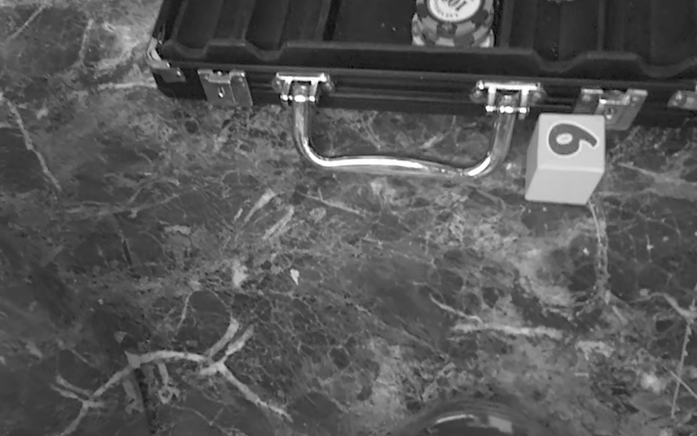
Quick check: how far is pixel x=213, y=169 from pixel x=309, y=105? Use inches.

roughly 2.5 inches

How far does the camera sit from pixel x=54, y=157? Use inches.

roughly 13.3 inches

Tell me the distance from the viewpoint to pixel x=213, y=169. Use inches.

roughly 12.8 inches

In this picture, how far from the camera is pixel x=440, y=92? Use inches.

roughly 12.1 inches

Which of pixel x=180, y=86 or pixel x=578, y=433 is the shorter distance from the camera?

pixel x=578, y=433

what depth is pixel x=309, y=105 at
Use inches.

roughly 12.1 inches

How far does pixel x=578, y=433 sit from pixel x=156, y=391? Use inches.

roughly 7.6 inches

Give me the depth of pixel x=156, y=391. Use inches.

roughly 10.6 inches

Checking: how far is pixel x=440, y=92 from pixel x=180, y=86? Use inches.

roughly 5.6 inches

